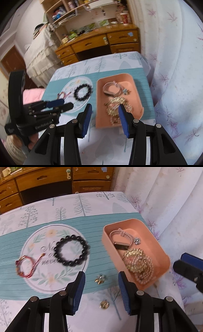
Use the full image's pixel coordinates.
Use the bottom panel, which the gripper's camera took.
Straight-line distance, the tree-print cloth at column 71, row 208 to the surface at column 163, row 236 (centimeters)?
Around 40.1 cm, point to point.
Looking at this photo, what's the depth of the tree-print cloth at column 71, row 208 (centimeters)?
The camera is 33.5 cm from the tree-print cloth at column 71, row 208.
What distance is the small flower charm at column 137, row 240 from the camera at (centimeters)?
28.0 cm or so.
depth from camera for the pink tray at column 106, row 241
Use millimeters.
Close to 250 mm.
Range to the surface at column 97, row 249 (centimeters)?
26.8 cm, roughly.
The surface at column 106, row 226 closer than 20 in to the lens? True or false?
true
